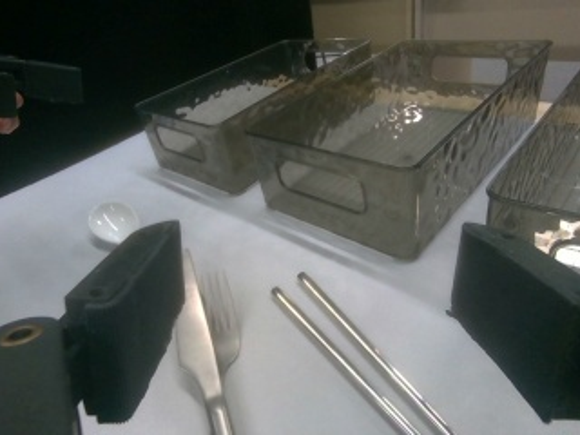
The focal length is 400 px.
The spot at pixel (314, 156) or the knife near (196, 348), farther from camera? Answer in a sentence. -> It would be the spot at pixel (314, 156).
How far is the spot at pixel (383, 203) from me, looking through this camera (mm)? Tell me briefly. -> Approximately 258mm.
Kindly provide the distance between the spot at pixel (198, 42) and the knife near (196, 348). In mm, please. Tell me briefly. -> Around 959mm.
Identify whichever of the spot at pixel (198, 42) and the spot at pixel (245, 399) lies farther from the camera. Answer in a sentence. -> The spot at pixel (198, 42) is further away.
